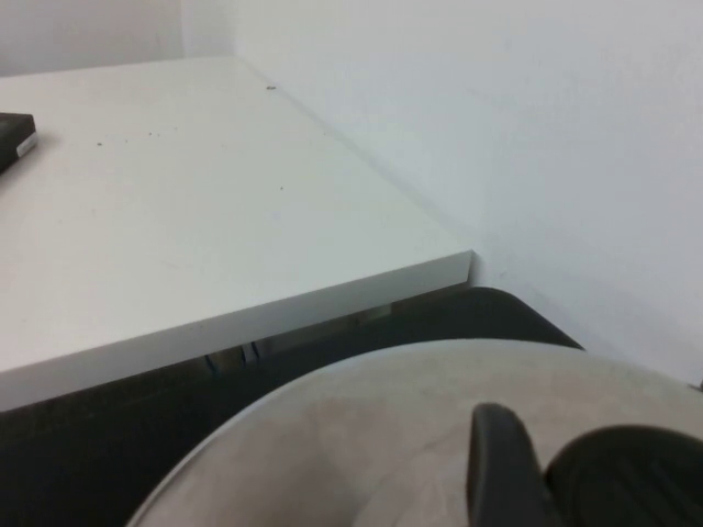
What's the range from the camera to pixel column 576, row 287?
That's 0.465 m.
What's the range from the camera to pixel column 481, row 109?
That's 0.509 m.
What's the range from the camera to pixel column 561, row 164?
That's 0.450 m.
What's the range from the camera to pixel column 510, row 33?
That's 0.461 m.
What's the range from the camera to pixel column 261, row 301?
That's 0.477 m.
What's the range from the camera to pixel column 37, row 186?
That's 0.602 m.
